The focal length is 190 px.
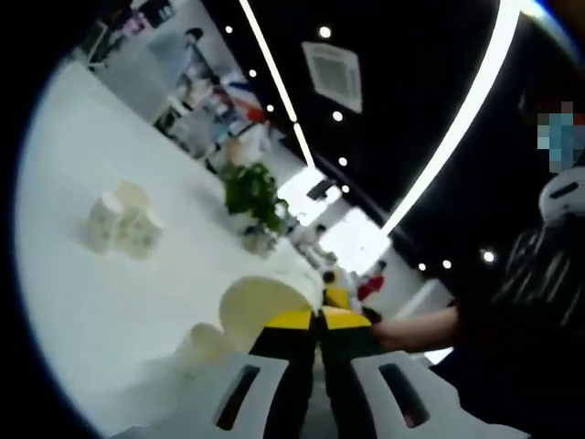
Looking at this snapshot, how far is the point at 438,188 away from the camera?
2.66 meters

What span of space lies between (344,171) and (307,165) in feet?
5.15

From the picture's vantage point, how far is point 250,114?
4.92 meters

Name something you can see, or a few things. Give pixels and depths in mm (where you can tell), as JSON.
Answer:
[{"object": "cream paper cup", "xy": [263, 306], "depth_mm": 105}, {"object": "forearm", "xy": [416, 327]}, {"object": "green potted plant", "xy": [252, 198], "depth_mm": 767}, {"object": "white table", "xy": [82, 311]}]

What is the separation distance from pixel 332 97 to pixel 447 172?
200.4cm

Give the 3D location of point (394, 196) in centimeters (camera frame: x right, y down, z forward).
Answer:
(175.3, -61.5, 390.4)

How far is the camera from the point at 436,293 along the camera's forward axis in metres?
3.96

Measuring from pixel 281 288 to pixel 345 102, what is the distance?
2.83 m

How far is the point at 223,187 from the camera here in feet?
4.24

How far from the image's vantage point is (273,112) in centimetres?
524.9

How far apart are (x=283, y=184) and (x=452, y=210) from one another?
182.74 inches

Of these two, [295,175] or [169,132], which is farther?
[295,175]

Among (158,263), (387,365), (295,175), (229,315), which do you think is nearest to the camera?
(387,365)

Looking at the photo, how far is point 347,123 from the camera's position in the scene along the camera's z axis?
319.5cm

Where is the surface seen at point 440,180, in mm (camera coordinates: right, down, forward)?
(1974, -685, 2501)

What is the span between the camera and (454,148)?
4.845 ft

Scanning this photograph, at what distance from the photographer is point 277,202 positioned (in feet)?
2.76

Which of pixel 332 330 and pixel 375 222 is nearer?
pixel 332 330
